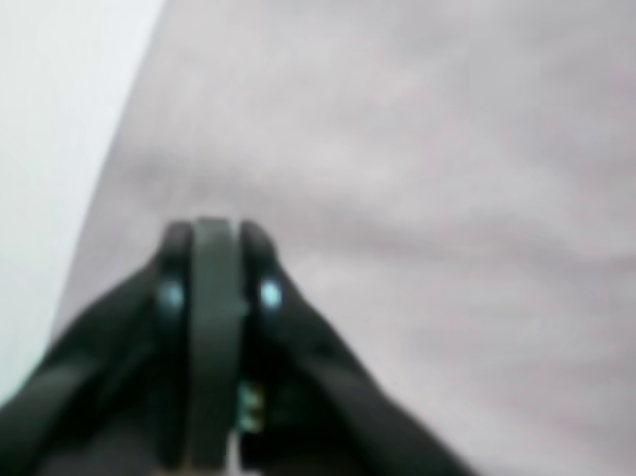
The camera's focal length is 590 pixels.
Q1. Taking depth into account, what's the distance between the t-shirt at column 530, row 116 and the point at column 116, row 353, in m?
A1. 0.130 meters.

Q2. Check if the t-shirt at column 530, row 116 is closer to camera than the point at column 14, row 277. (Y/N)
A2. N.

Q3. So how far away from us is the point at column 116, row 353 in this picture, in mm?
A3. 80 millimeters.

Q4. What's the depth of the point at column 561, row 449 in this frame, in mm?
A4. 154 millimeters.

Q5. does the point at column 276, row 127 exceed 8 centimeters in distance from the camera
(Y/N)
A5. Y.

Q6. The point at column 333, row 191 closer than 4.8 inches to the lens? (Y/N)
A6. N.

